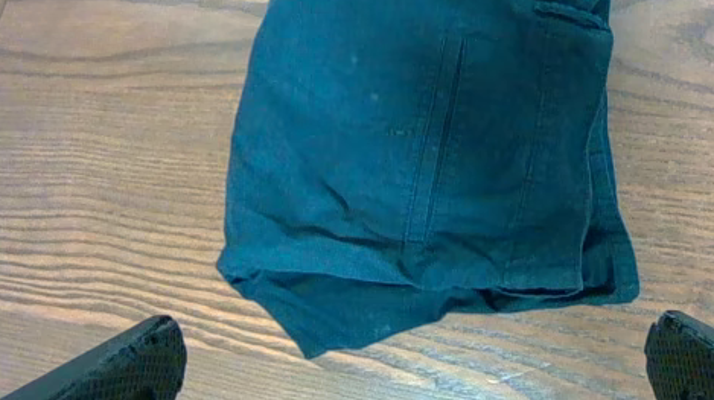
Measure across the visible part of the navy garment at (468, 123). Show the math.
Actual size ≈ 24.6 cm
Edges: (231, 146), (606, 111)
Size in the image = √((606 − 231)² + (146 − 111)²) = 377 px
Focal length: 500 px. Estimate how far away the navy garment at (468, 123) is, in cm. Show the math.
Depth = focal length × actual size ÷ size in the image = 500 × 24.6 ÷ 377 = 32.6 cm
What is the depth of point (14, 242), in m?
0.39
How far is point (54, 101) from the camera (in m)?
0.43
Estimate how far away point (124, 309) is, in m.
0.36
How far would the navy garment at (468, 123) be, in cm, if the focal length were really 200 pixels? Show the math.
Depth = focal length × actual size ÷ size in the image = 200 × 24.6 ÷ 377 = 13.1 cm
